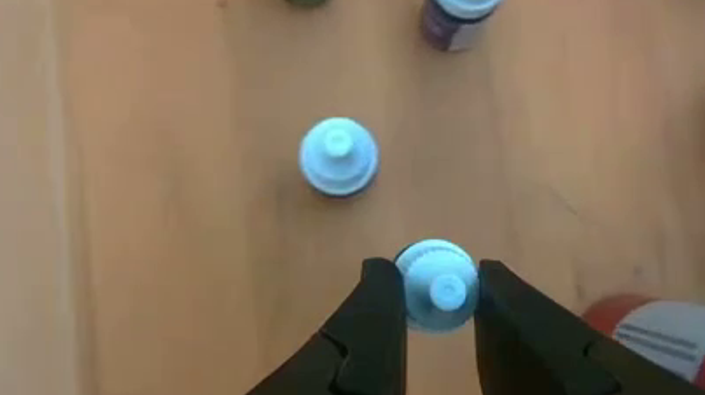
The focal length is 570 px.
[INFO] the small white-capped bottle at (434, 285) z-depth: 0.10 meters
[INFO] the point at (684, 126) z-depth: 0.17 meters
[INFO] the point at (114, 194) z-depth: 0.16 meters
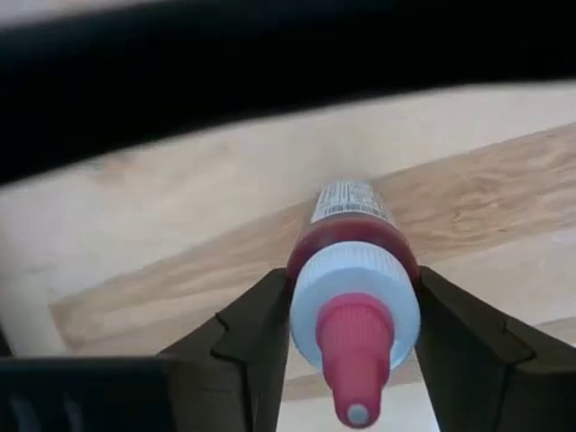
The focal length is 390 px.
[INFO] the point at (540, 275) z-depth: 0.17 meters
[INFO] the point at (474, 383) z-depth: 0.07 meters
[INFO] the red food coloring bottle at (351, 282) z-depth: 0.08 meters
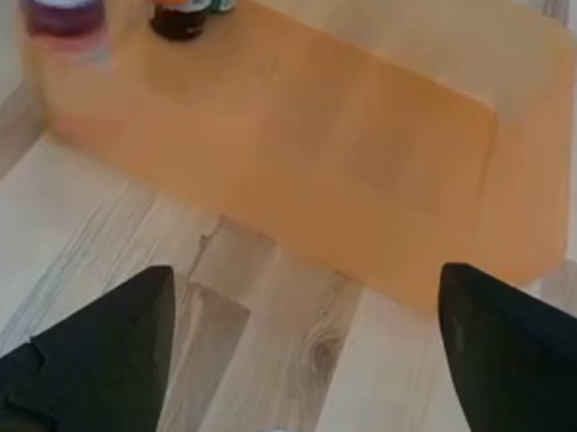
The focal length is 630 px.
[INFO] the point at (126, 419) z-depth: 0.08 meters
[INFO] the point at (64, 41) z-depth: 0.25 meters
[INFO] the point at (145, 201) z-depth: 0.30 meters
